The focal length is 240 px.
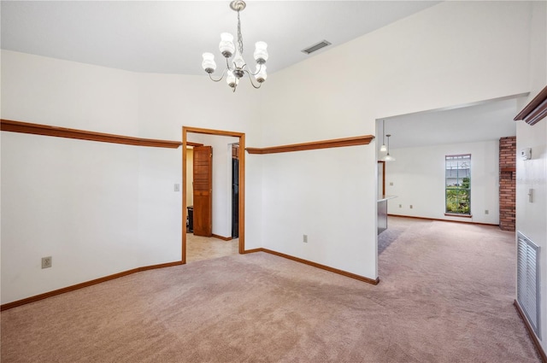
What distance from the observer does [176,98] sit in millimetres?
3775

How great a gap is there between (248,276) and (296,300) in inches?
35.6

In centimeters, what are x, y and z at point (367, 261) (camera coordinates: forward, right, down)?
(315, 124, 105)

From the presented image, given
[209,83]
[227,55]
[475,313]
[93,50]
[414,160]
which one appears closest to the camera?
[227,55]

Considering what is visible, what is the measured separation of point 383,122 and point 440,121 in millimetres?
1277

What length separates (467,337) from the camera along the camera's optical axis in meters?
2.07

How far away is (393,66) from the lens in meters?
2.95

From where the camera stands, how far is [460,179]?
7.81 m

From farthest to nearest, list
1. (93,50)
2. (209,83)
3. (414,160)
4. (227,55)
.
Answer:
(414,160), (209,83), (93,50), (227,55)

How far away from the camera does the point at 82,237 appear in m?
3.05

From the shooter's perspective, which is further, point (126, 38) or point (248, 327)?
point (126, 38)

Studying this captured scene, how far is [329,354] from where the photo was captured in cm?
188

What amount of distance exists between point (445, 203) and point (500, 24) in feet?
23.2

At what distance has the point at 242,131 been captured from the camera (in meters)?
4.29

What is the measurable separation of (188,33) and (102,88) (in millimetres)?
1461

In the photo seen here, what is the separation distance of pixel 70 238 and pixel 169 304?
154 centimetres

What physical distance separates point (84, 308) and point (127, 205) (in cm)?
134

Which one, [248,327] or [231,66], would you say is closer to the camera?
[248,327]

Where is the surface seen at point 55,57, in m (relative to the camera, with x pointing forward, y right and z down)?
(2.90, -2.62, -1.49)

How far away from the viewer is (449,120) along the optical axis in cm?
520

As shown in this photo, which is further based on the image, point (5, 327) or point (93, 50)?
point (93, 50)

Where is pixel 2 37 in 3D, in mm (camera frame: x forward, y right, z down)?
(2502, -2811, -1501)

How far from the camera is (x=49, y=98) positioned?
2871 mm
